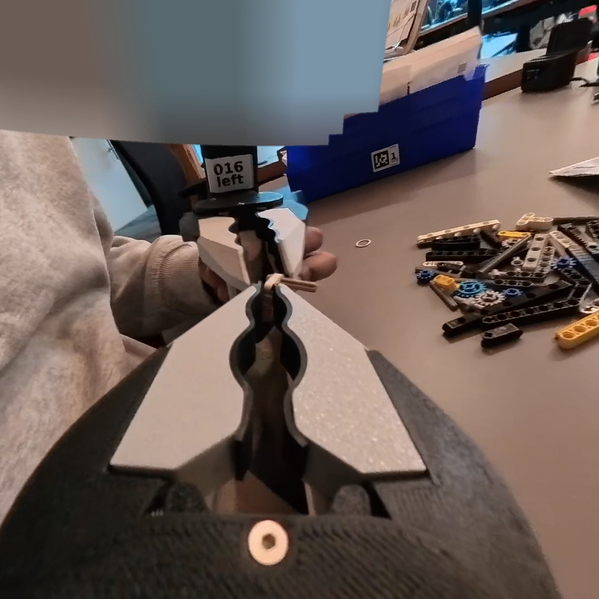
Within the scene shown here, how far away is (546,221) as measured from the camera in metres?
0.307

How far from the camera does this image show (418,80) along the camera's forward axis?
0.472 meters

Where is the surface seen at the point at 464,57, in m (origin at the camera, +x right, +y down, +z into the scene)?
(0.209, -0.310, 0.465)

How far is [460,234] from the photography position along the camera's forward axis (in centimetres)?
33.7

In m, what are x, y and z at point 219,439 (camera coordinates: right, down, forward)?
(-0.017, 0.030, 0.066)

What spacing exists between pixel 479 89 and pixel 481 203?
210 mm

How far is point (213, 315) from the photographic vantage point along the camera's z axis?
0.107 m

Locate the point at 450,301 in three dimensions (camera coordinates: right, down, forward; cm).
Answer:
(11.2, 0.3, 26.1)

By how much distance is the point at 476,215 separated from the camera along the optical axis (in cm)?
36.9

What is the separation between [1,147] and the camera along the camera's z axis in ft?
0.620

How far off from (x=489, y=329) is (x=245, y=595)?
23.1cm

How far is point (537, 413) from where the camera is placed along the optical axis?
0.586ft

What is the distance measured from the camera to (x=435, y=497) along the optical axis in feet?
0.198

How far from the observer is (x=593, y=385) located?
184mm
